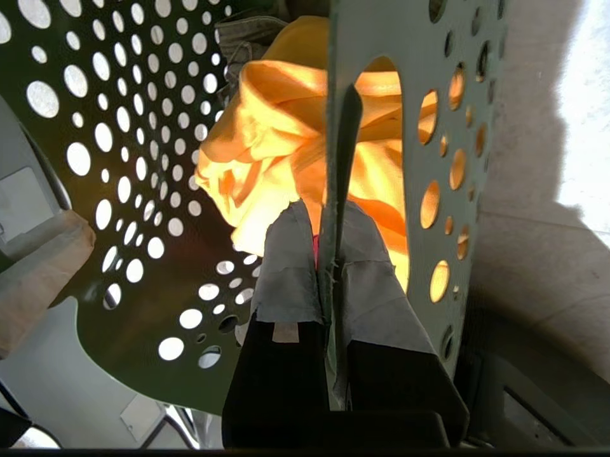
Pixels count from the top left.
Which one is closer up, the surface at (x=248, y=130) or the surface at (x=572, y=85)?
Options: the surface at (x=248, y=130) | the surface at (x=572, y=85)
the surface at (x=248, y=130)
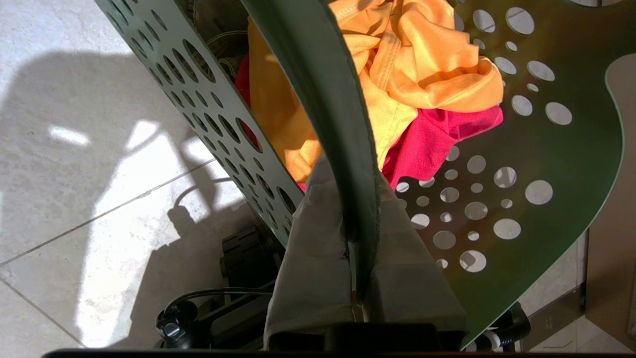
Which one is closer up, the surface at (x=43, y=60) or the surface at (x=64, y=233)?
Options: the surface at (x=64, y=233) | the surface at (x=43, y=60)
the surface at (x=43, y=60)
